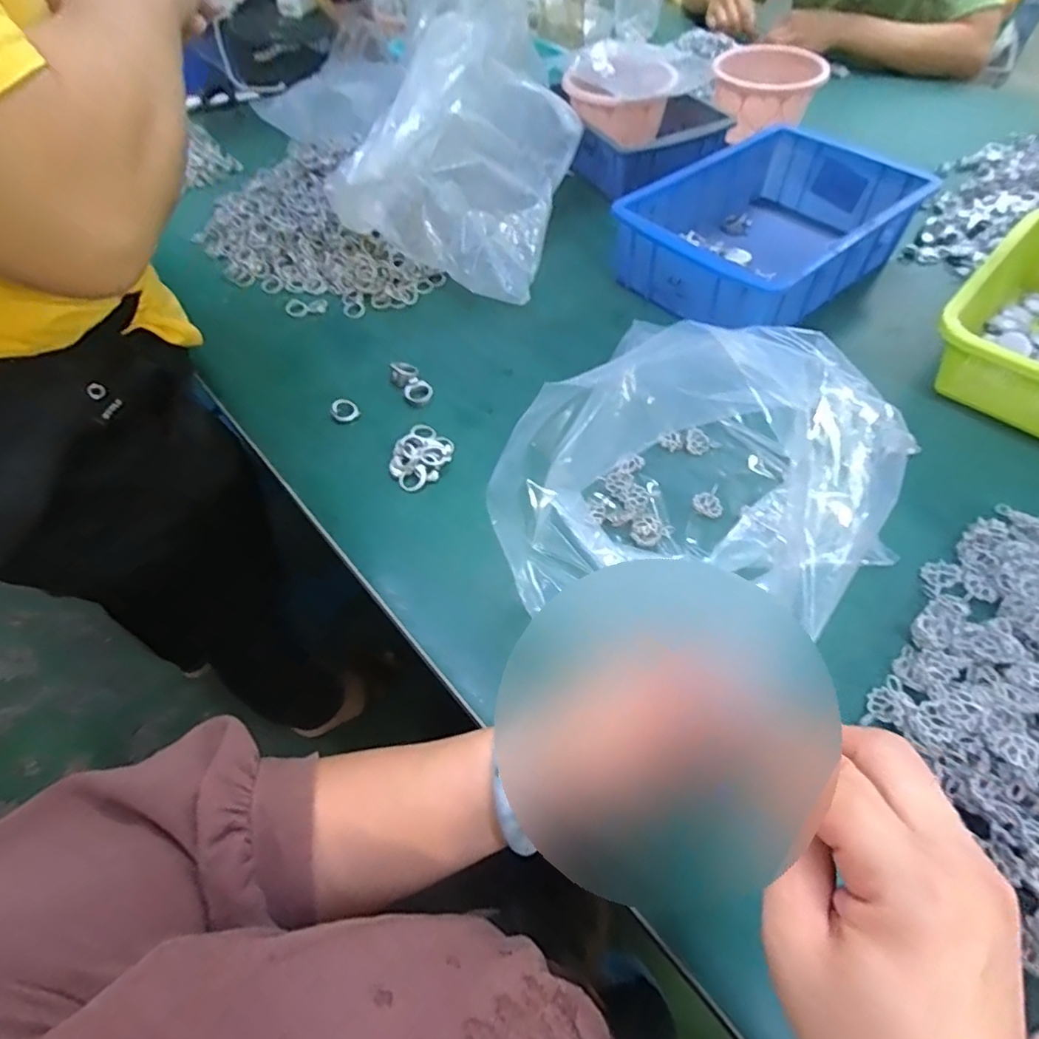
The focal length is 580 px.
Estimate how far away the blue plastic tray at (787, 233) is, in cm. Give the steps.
Endpoints: (645, 298), (914, 169)
True size ~ 32.9 cm
Size in the image = sqrt((914 - 645)**2 + (298 - 169)**2) = 298 px
Depth = focal length * true size / size in the image = 580 * 32.9 / 298 = 64.0 cm
